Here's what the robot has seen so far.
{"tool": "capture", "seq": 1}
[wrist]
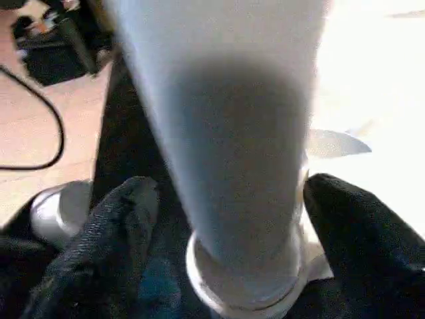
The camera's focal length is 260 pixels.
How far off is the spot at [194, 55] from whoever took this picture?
0.054 m
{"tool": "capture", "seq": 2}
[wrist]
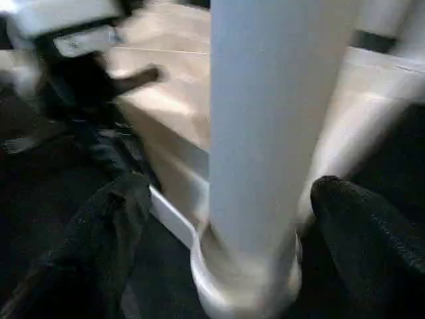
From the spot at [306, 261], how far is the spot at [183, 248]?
0.085 m
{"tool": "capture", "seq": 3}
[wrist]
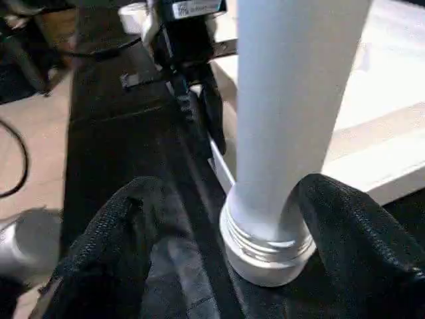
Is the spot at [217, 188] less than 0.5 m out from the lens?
Yes
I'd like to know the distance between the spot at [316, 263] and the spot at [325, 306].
0.025 m
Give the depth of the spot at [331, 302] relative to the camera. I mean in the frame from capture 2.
0.156 m
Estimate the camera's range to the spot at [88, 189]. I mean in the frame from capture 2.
0.228 m
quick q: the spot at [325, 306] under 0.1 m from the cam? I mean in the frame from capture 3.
No
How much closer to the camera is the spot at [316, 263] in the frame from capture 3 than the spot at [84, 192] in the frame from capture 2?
0.058 m
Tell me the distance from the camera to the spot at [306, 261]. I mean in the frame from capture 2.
0.174 m
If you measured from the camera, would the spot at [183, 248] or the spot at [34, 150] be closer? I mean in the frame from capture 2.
The spot at [183, 248]
